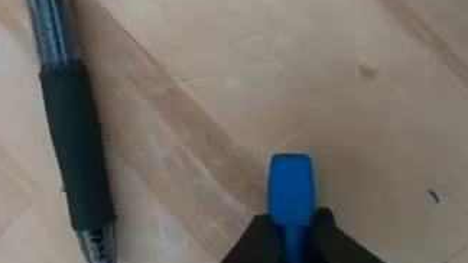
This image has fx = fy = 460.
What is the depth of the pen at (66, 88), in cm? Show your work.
True size ≈ 1.0 cm
Edge pixels: (42, 93), (88, 84)
Apparent size = √((88 − 42)² + (93 − 84)²) = 47 px
Distance from the camera = focal length × true size / apparent size = 460 × 1.0 / 47 = 9.8 cm
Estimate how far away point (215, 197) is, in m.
0.102
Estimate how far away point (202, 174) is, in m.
0.102
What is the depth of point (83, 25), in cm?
10.3
